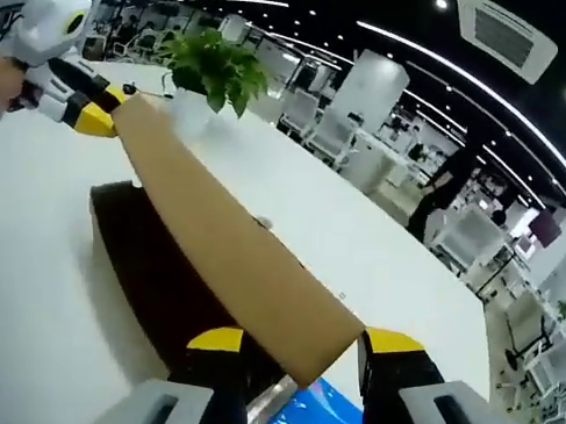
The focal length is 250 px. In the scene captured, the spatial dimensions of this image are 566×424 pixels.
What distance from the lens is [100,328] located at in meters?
0.191

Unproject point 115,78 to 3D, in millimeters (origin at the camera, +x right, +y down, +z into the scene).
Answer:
(-559, -443, 581)

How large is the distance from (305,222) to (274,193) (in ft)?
0.358

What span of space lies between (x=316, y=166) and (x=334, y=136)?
6.881 feet

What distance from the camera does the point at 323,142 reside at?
9.851 feet

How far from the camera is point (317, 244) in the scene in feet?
1.890

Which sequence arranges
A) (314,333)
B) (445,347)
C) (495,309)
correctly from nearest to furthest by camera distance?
1. (314,333)
2. (445,347)
3. (495,309)

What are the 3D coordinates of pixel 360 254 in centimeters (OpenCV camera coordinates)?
(22.3, 12.3, 67.4)

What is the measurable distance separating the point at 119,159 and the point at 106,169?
0.134 feet

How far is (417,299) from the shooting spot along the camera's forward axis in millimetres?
691

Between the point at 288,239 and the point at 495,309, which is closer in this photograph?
the point at 288,239

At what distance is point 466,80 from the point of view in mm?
2537

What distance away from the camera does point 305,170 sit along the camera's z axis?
903 mm

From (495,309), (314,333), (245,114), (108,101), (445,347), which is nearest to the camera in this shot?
(314,333)

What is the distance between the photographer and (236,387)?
0.205ft

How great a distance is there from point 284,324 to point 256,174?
0.581 metres

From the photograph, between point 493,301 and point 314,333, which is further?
point 493,301

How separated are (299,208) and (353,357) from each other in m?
0.400

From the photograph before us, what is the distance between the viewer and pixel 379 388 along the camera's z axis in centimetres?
5.9

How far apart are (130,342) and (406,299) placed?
70.4 centimetres

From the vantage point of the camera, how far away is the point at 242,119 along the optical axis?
92.8 centimetres

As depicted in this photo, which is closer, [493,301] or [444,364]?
[444,364]

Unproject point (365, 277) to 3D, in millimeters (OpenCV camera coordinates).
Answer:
(213, 169, 598)
